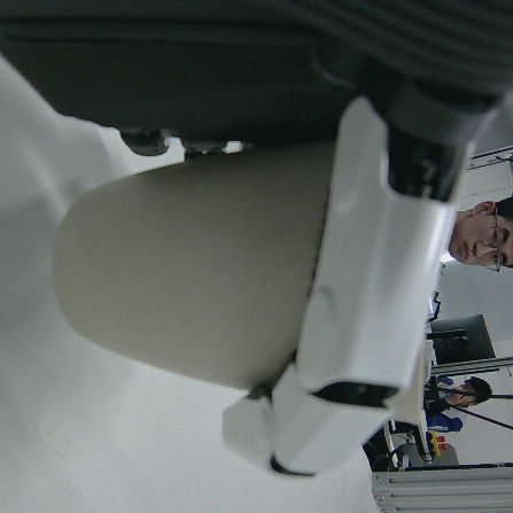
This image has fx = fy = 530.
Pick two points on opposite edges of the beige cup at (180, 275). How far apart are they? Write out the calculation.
True span: about 5.2 cm
Opposite edges: (163, 367), (204, 158)
Span in the image = sqrt((204 - 163)^2 + (367 - 158)^2) = 213 px
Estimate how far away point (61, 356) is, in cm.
21.8
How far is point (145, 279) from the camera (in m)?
0.123
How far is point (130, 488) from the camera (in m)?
0.244
